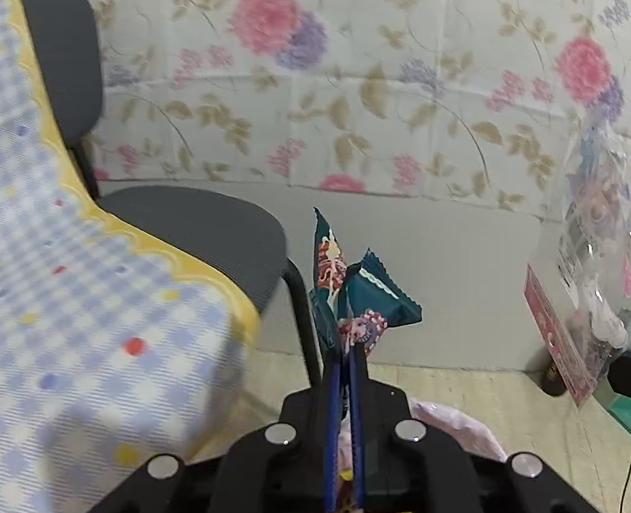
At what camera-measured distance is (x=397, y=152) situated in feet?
1.819

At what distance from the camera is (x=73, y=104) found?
420 mm

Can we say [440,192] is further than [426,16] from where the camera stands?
Yes

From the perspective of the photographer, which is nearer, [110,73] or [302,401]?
[302,401]

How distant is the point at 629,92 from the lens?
40.8 cm

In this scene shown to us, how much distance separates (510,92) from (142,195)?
54.2 centimetres

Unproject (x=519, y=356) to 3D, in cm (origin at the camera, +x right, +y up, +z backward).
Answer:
(47.2, -23.2, -75.0)

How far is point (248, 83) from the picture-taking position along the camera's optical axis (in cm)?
52.7

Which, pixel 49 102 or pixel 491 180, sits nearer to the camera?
pixel 49 102

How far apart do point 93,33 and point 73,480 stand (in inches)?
22.44

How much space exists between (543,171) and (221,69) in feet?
1.787

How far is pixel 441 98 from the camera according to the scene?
49.6 cm

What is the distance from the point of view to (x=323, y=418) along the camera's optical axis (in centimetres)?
8.5

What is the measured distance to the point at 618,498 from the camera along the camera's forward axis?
456 mm

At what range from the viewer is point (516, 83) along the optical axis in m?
0.458

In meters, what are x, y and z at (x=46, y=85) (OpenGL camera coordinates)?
(-0.377, 0.239, -0.375)

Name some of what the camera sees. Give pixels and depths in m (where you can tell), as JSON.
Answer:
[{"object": "pink-lined trash bin", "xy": [440, 425]}, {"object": "dark teal snack wrapper", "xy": [352, 293], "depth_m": 0.129}, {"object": "grey chair", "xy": [198, 232], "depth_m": 0.358}, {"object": "bag", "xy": [596, 262]}]

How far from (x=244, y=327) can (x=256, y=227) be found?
0.123 m
